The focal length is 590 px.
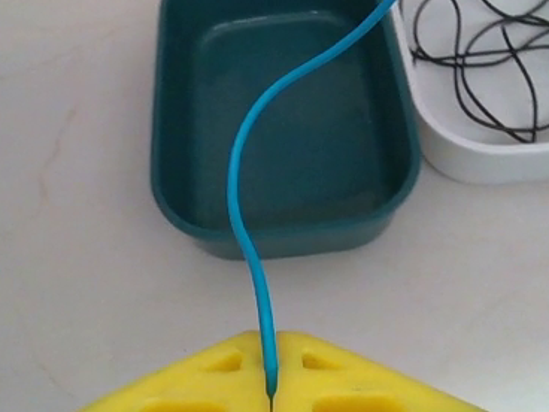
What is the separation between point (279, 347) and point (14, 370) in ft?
1.132

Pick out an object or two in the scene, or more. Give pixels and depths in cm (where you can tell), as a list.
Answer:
- white tray (548, 154): 34.7 cm
- empty green tray (279, 221)
- blue cable (234, 179)

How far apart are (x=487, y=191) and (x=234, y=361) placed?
352 millimetres

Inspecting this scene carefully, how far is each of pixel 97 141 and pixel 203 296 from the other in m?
0.157

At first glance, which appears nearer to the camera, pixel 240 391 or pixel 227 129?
pixel 240 391

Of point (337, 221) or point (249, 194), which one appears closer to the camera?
point (337, 221)

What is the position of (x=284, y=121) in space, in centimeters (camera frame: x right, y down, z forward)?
(0.7, -6.4, 44.2)

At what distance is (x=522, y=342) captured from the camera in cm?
35.5

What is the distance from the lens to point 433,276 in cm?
37.8

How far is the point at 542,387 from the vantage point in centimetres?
34.3

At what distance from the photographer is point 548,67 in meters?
0.440

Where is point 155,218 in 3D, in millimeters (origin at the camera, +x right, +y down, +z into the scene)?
(-84, 8, 417)

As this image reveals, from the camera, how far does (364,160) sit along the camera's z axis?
419 millimetres

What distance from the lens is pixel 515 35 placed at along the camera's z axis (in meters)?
0.457

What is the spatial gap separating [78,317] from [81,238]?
0.187 feet

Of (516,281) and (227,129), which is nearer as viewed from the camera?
(516,281)

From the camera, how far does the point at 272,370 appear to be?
79mm

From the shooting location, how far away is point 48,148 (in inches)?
17.91
